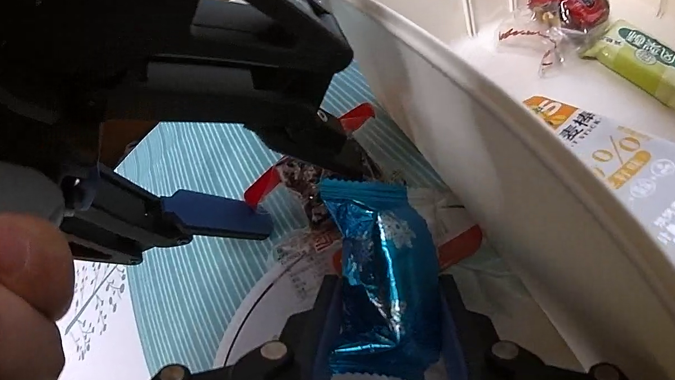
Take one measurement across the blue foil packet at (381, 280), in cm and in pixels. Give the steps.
Physical size ≈ 3.0 cm
Endpoints: (342, 283), (437, 277)
Apparent size = √((437 − 342)² + (283 − 277)²) = 95 px
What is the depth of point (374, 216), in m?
0.11
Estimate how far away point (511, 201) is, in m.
0.08
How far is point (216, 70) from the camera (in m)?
0.07
